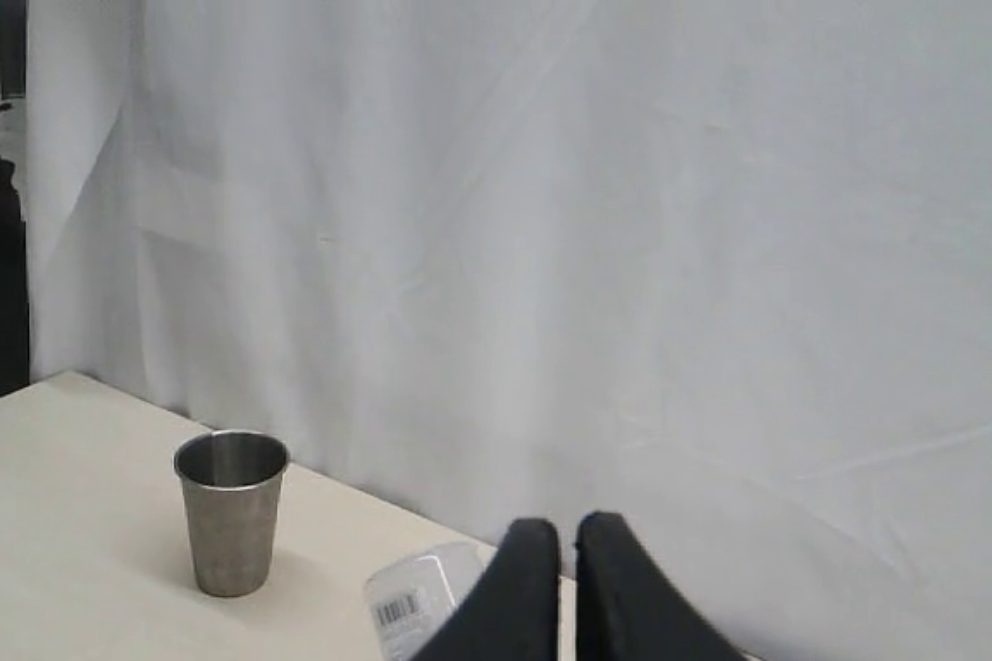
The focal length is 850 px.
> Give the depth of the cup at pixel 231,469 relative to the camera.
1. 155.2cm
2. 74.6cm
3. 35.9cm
2. 74.6cm
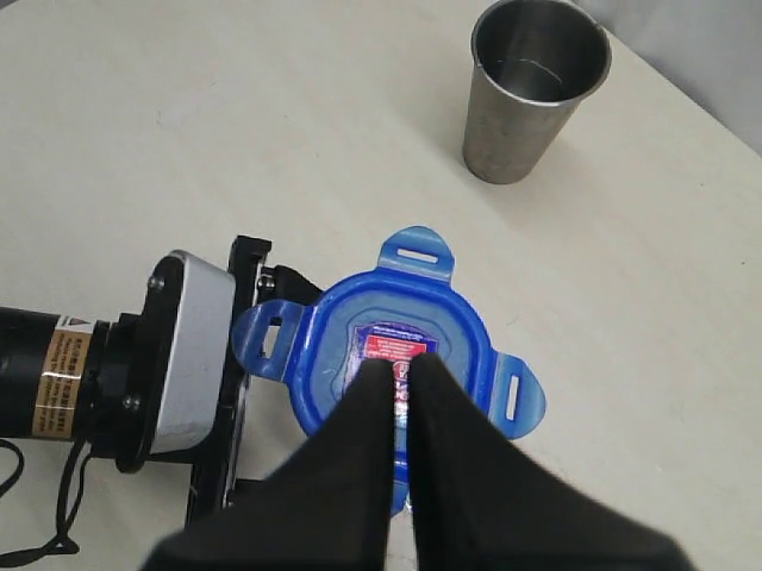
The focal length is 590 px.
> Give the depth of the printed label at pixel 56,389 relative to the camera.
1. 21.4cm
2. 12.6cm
1. 21.4cm
